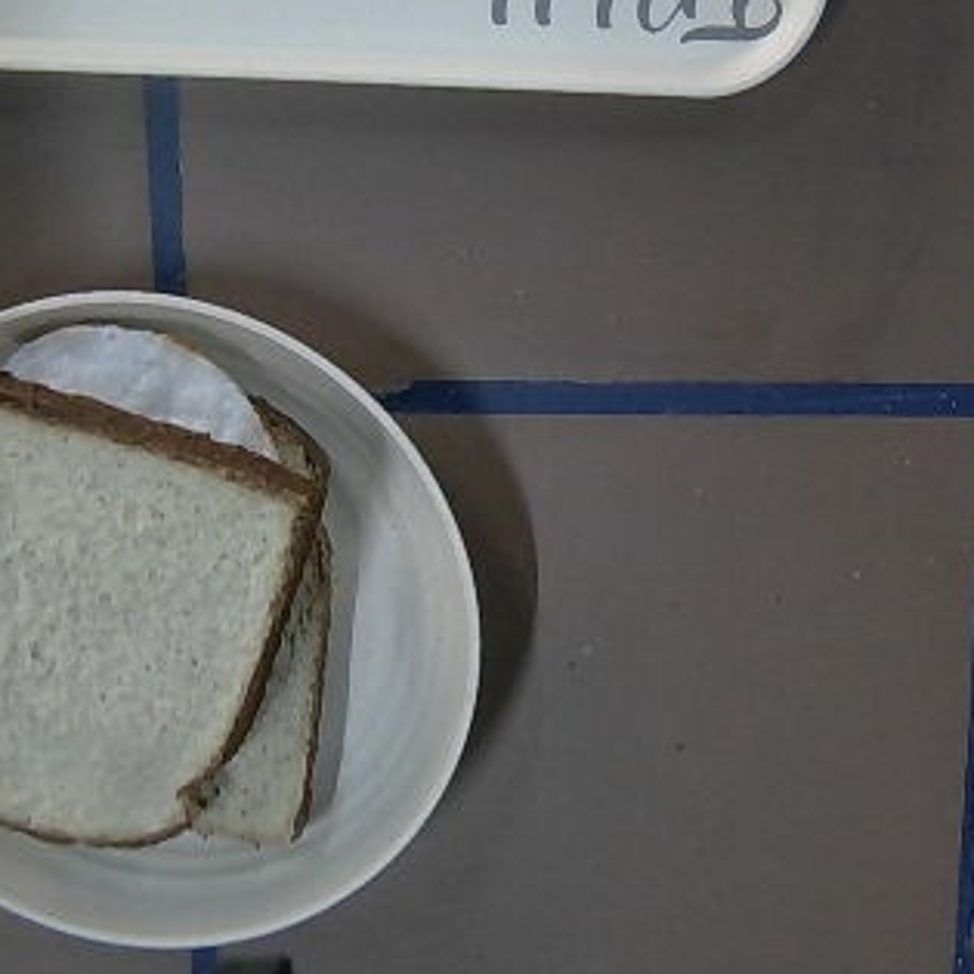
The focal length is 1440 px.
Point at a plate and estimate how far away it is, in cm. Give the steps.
Location: (403, 585)
Opposite edges: (142, 295), (142, 944)
Apparent size = 944 − 295 = 649 px
True size ≈ 19.7 cm
Depth = focal length × true size / apparent size = 1440 × 19.7 / 649 = 43.7 cm
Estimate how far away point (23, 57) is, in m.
0.403
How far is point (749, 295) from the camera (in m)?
0.414
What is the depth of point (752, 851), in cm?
44.5
